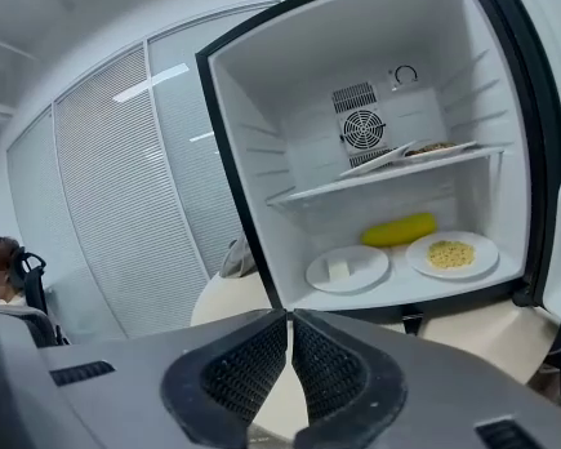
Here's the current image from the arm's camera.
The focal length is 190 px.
Query: what is distance of pixel (141, 142) to the camera
1) 4.03 m
2) 7.48 m
3) 1.17 m
4) 2.17 m
Result: 3
Query: what is distance of the top-shelf plates at (410, 152) to the camera
1) 0.09 m
2) 0.15 m
3) 0.24 m
Result: 3
Query: what is distance of pixel (354, 40) to the camera
1) 0.49 m
2) 0.23 m
Result: 2
